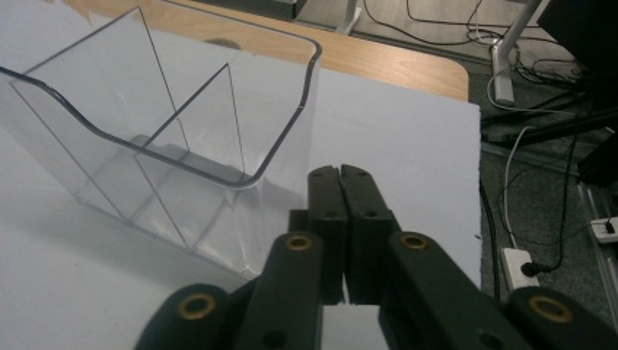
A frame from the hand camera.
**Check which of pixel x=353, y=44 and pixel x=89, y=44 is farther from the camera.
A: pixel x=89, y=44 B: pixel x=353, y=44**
B

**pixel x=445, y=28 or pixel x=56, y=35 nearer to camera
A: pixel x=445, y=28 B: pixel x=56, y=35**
B

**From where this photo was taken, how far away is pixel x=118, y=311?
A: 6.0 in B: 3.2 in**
A

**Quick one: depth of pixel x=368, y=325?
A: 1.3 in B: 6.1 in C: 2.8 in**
B

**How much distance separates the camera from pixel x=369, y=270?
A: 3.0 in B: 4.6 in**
A

